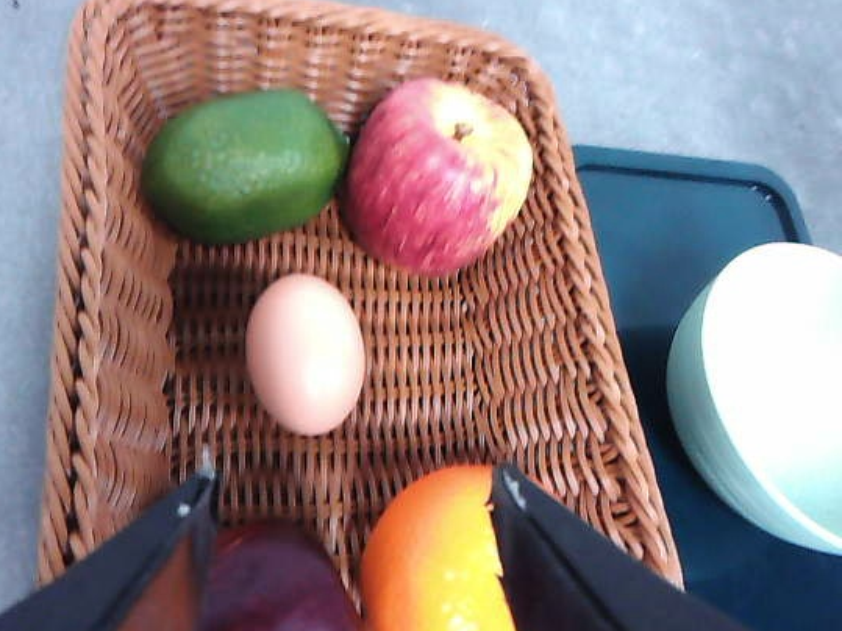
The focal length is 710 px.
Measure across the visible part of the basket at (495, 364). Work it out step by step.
True size ~ 19.8 cm
Edges: (59, 276), (608, 306)
Apparent size = sqrt((608 - 59)**2 + (306 - 276)**2) = 550 px
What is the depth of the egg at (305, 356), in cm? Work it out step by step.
True size ~ 5.8 cm
Edges: (305, 275), (305, 434)
Apparent size = 434 - 275 = 159 px
Depth = focal length * true size / apparent size = 710 * 5.8 / 159 = 25.9 cm
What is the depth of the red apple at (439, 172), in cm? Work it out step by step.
True size ~ 7.5 cm
Edges: (394, 263), (478, 94)
Apparent size = sqrt((478 - 394)**2 + (263 - 94)**2) = 189 px
Depth = focal length * true size / apparent size = 710 * 7.5 / 189 = 28.2 cm
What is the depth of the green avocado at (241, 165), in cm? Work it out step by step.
True size ~ 7.9 cm
Edges: (148, 195), (343, 134)
Apparent size = sqrt((343 - 148)**2 + (195 - 134)**2) = 204 px
Depth = focal length * true size / apparent size = 710 * 7.9 / 204 = 27.5 cm
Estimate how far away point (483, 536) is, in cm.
22.0
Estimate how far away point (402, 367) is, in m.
0.299
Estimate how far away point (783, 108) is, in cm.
46.8
